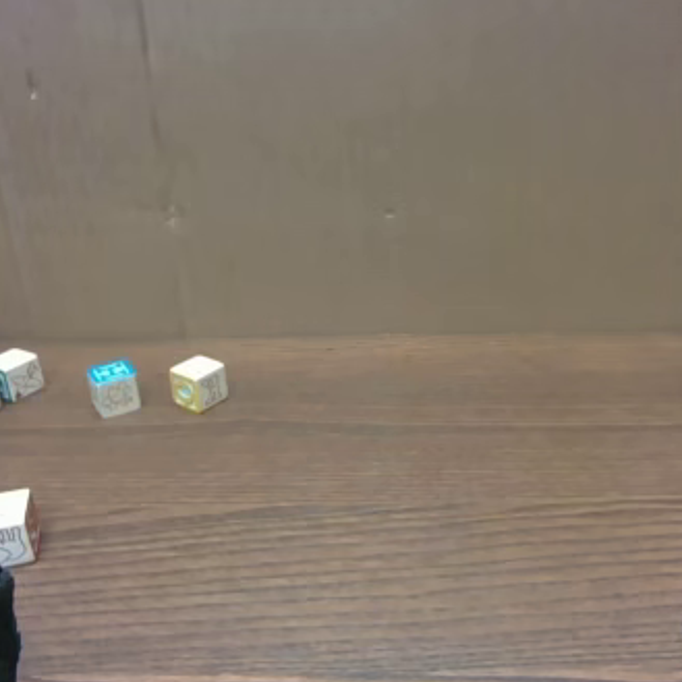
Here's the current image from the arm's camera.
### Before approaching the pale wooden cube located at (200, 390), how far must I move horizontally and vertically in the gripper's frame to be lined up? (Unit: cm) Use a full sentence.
The gripper should go 12.8 centimetres to the left and 16.4 centimetres down.

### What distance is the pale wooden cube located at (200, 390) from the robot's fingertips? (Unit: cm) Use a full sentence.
From the end effector fingertips to the pale wooden cube located at (200, 390) it is 42.9 centimetres.

